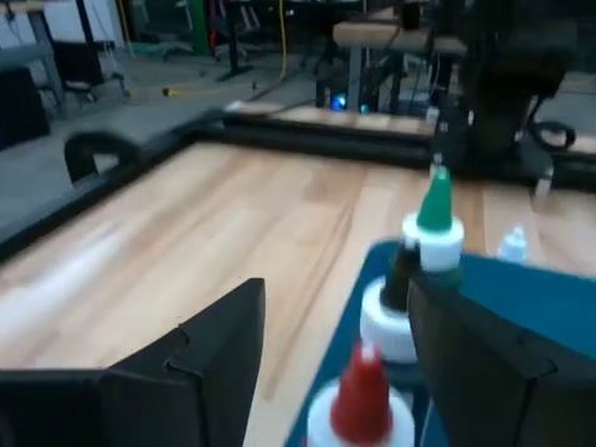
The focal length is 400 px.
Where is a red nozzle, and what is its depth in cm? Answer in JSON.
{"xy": [359, 410], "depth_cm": 9.1}
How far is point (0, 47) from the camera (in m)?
3.000
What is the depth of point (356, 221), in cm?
36.7
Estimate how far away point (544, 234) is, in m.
0.350
